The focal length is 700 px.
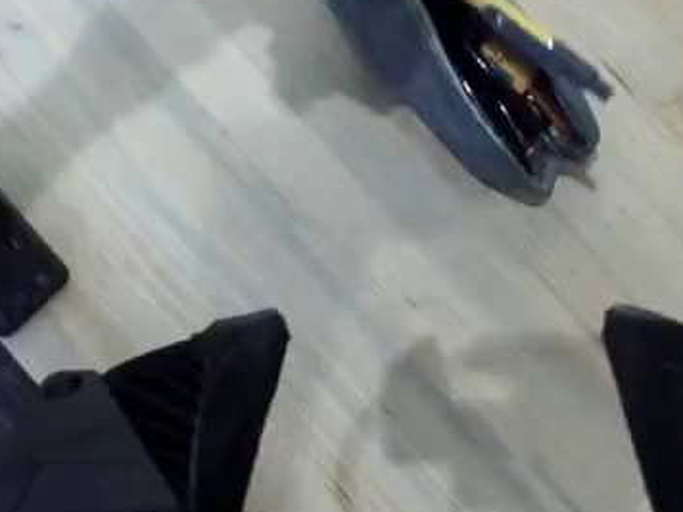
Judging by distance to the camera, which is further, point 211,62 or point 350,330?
point 211,62

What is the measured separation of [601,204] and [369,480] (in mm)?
249

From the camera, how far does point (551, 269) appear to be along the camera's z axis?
1.534 feet

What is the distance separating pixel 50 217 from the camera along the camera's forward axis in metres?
0.54

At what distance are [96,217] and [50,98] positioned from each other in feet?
0.31

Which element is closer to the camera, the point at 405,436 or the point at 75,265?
the point at 405,436

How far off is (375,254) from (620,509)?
242 millimetres

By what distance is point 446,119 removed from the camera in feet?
1.47

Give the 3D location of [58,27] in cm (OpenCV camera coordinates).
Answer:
(-20.3, -16.6, 55.0)

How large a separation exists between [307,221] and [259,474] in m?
0.18

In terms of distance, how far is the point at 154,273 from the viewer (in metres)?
0.52

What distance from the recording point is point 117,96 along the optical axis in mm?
538

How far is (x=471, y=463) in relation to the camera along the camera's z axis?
47.0cm

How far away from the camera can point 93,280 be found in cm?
53.2

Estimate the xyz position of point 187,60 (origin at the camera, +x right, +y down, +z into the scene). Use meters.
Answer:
(-0.109, -0.140, 0.529)

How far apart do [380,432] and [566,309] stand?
15.4 cm

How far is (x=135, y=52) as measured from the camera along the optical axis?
0.54 metres

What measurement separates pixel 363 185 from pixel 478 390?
0.16 meters

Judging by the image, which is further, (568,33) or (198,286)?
(198,286)

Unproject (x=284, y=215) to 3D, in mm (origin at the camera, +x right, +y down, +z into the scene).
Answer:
(-39, -28, 508)

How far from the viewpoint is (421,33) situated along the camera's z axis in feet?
1.37

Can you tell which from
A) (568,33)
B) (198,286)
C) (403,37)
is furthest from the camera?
(198,286)

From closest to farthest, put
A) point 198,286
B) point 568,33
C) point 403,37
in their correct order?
point 403,37 < point 568,33 < point 198,286
